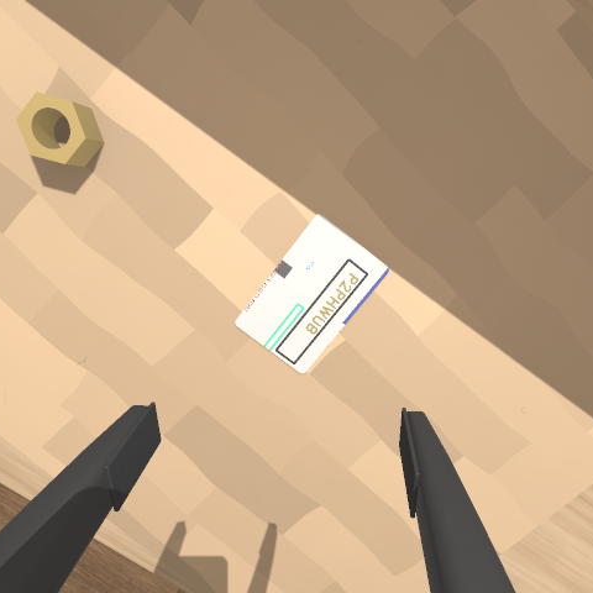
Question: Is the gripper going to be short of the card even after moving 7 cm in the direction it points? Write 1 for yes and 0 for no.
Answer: 1

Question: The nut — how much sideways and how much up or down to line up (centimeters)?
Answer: left by 15, then up by 6

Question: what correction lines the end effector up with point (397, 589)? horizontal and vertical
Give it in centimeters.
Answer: right by 5, then down by 24

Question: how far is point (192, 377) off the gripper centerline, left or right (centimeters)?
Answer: left by 8

